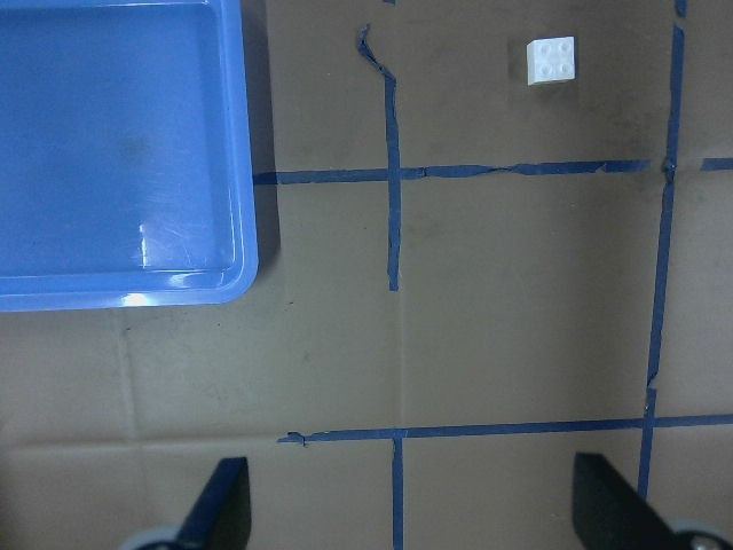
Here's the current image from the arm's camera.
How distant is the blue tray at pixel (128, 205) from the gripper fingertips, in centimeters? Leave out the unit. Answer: 38.5
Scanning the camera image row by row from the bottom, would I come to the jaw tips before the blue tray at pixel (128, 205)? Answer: yes
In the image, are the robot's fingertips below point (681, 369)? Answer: yes
